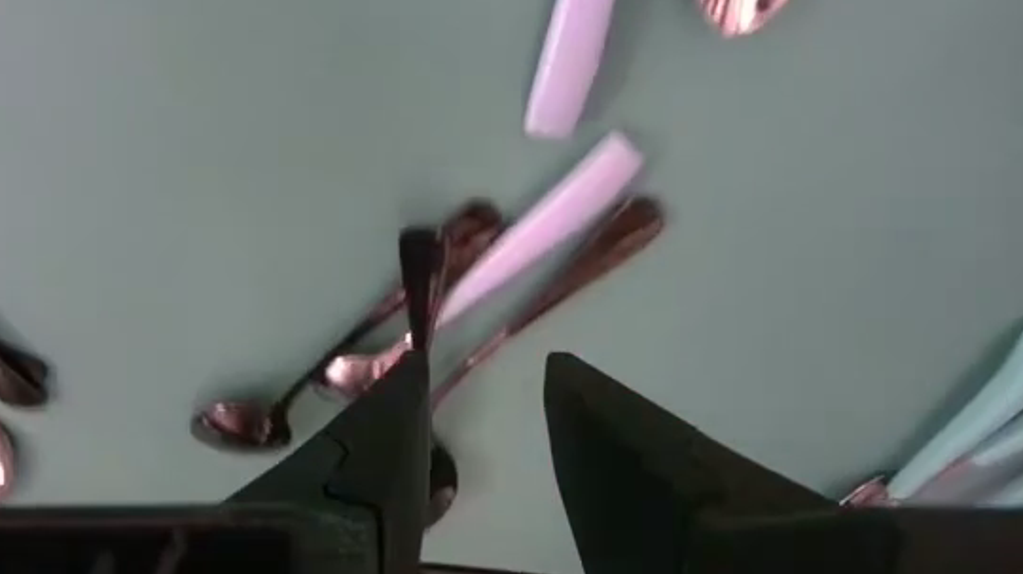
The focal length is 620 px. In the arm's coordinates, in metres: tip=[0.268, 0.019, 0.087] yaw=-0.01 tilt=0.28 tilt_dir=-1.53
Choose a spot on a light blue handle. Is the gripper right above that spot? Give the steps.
Light blue handle: at (972, 421)
Spot straight below the gripper: (464, 149)
Offset right in the picture ≈ 0.231 m
Offset up in the picture ≈ -0.137 m
Picture right, in the arm's axes = (cos(yaw), sin(yaw)) = (cos(-0.01), sin(-0.01)) = (1.000, -0.010)
Picture up, in the arm's axes = (-sin(yaw), cos(yaw)) = (0.010, 1.000)
Move = offset right · picture right + offset up · picture up = 0.231 · (1.000, -0.010) + (-0.137) · (0.010, 1.000) = (0.230, -0.139) m
Target = tip + move = (0.268, 0.019) + (0.230, -0.139) = (0.498, -0.120) m
Distance to move = √(0.230² + (-0.139)²) = 0.269 m
Lined up (within 0.02 m)? 0.269 ≥ 0.02, so no
